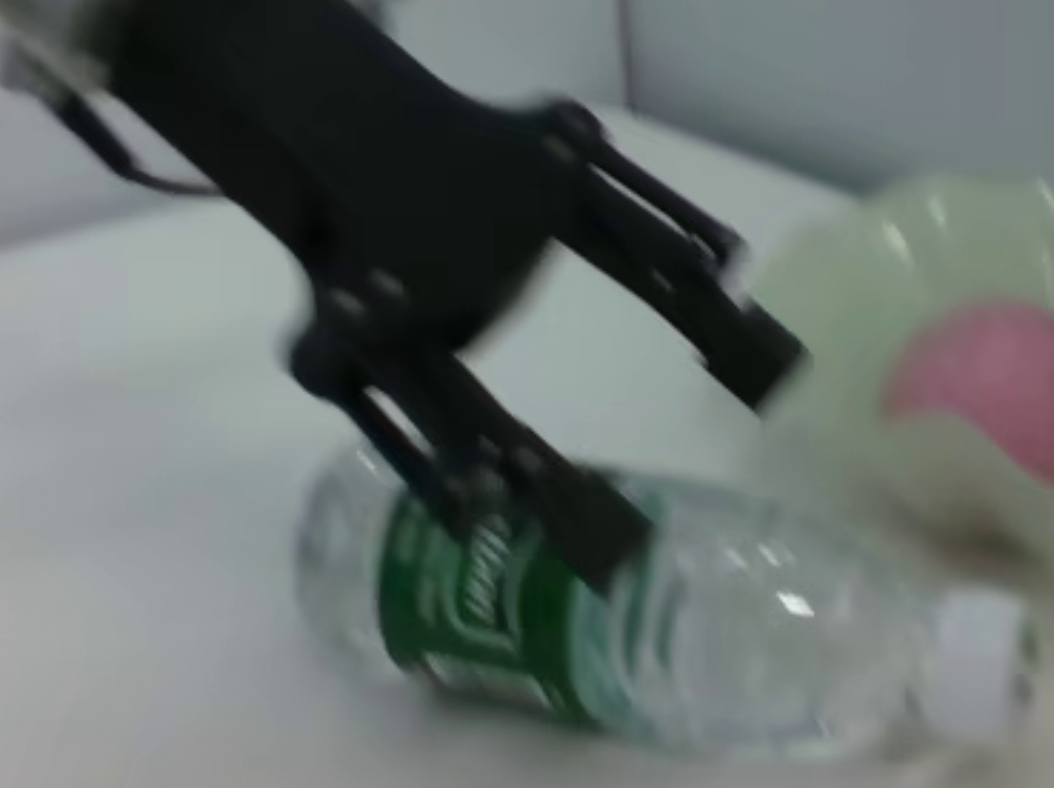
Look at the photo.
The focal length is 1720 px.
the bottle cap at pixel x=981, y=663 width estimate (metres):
0.021
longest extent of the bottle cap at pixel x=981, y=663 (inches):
1.3
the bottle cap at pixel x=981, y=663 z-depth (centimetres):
36.6
